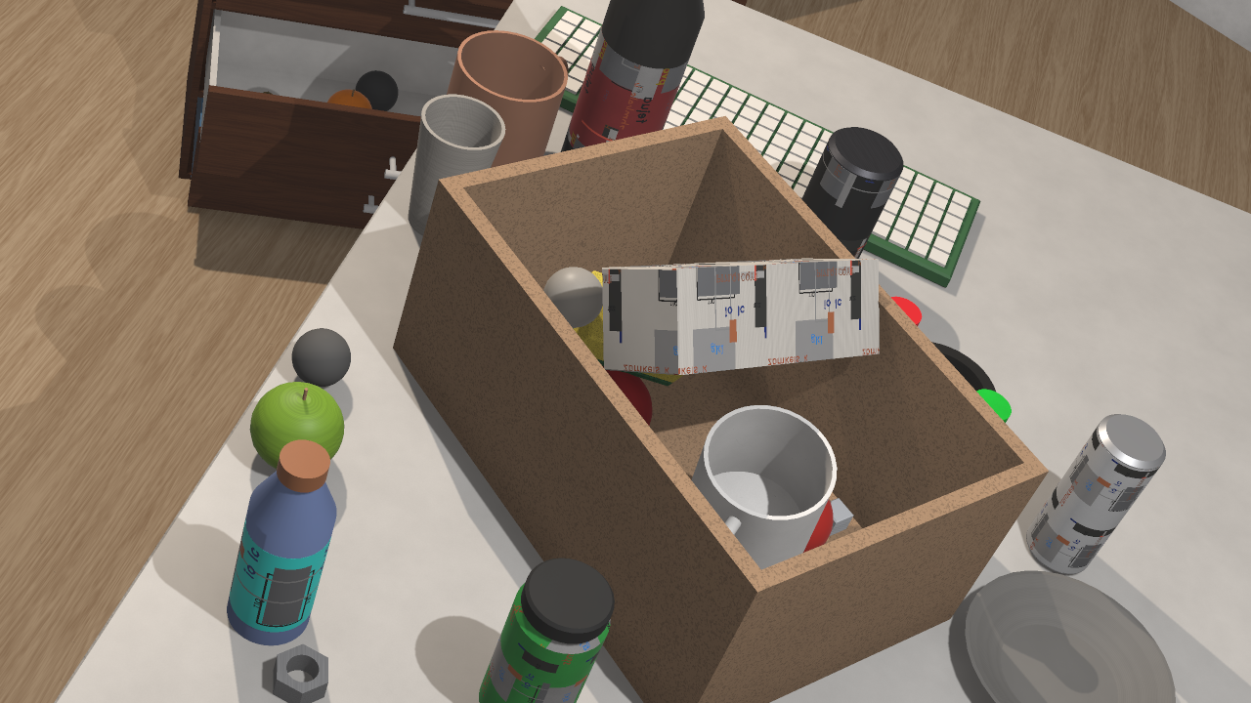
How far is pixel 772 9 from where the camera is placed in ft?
10.52

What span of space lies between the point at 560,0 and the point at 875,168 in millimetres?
418

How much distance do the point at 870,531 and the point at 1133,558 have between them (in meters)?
0.39

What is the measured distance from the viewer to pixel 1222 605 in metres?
1.45

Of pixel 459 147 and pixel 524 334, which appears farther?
pixel 459 147

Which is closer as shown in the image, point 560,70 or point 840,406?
point 840,406

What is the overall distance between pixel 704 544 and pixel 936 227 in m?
0.62

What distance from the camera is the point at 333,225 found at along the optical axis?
250.3cm

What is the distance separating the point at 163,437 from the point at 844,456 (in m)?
1.06

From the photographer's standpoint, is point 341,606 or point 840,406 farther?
point 840,406

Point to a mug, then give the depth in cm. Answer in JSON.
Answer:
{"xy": [767, 479], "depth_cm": 131.6}

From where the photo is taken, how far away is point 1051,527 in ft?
4.60

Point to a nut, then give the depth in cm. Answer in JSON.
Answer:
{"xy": [306, 664], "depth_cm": 117.1}

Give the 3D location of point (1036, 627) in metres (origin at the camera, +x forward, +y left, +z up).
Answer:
(1.373, -0.304, -0.204)

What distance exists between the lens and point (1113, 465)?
1.34 metres

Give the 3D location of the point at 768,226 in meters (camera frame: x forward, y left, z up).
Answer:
(1.397, -0.108, 0.095)

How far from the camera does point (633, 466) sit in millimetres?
1173

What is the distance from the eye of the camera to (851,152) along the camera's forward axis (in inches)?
59.93

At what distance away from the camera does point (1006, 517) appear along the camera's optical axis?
126.5 centimetres
